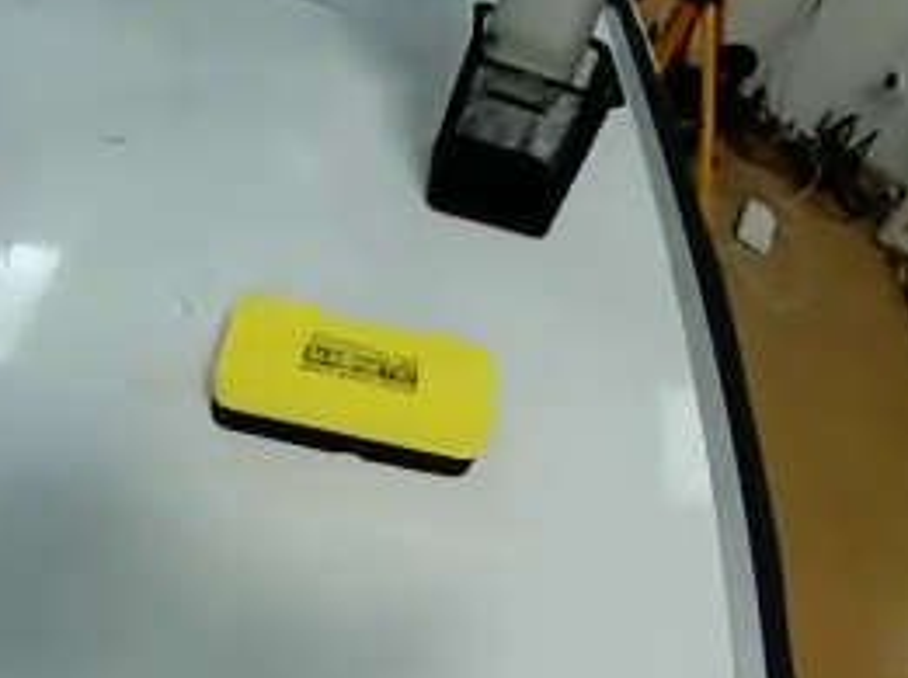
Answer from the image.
**Please, the length of the eraser located at (349, 380)? Roughly is fine.**
0.11 m

**Please tell me the depth of the eraser located at (349, 380) as seen from the camera. Roughly is fine.**
0.28 m

**how far away is the holder located at (513, 147) from the camera in this shot
Roughly is fine.**
0.36 m

